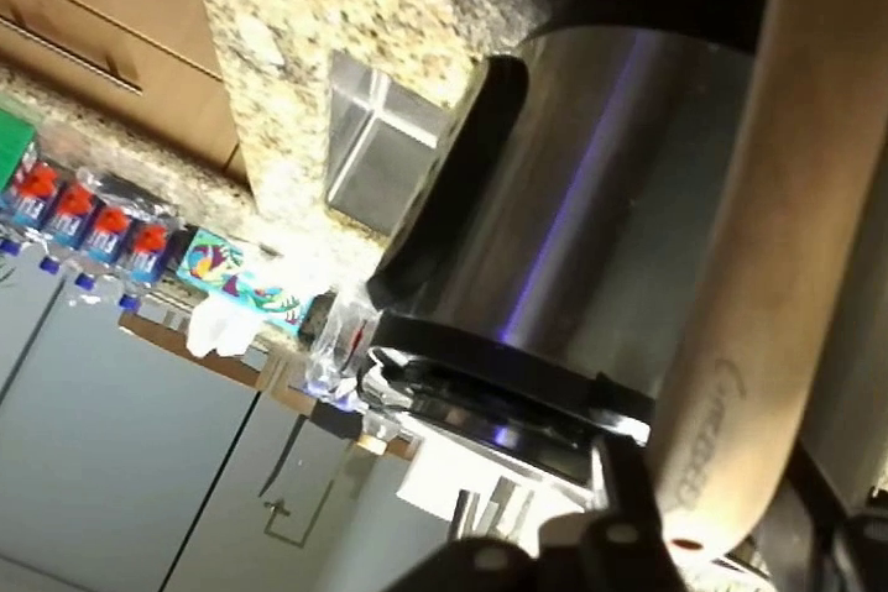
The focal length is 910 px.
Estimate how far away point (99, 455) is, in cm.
484.8
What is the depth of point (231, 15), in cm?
62.2
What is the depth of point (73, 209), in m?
1.598
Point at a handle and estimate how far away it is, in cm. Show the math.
Position in the image: (841, 19)
Endpoints: (711, 235), (842, 271)
Size in pixels = √((842 − 711)² + (271 − 235)²) = 136 px
Physical size ≈ 2.2 cm
Distance from the camera = focal length × physical size / size in pixels = 910 × 2.2 / 136 = 14.7 cm
